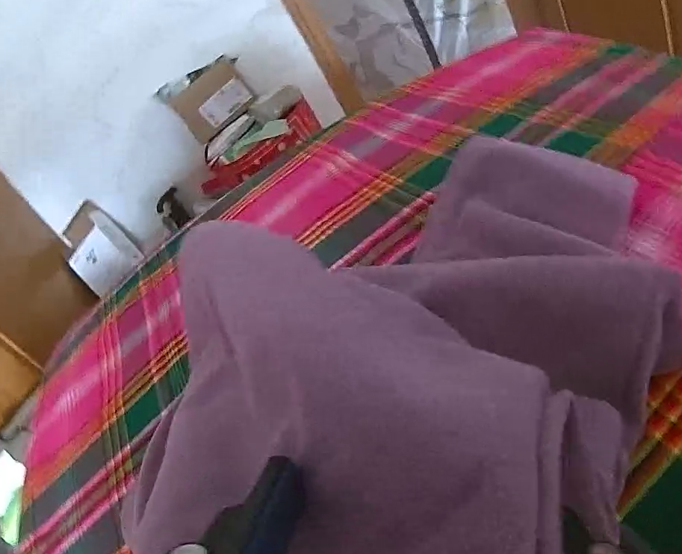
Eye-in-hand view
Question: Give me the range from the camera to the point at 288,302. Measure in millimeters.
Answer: 147mm

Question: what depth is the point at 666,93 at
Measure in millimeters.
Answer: 284mm

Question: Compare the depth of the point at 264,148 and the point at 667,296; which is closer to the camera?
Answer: the point at 667,296

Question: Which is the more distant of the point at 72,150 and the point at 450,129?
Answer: the point at 72,150

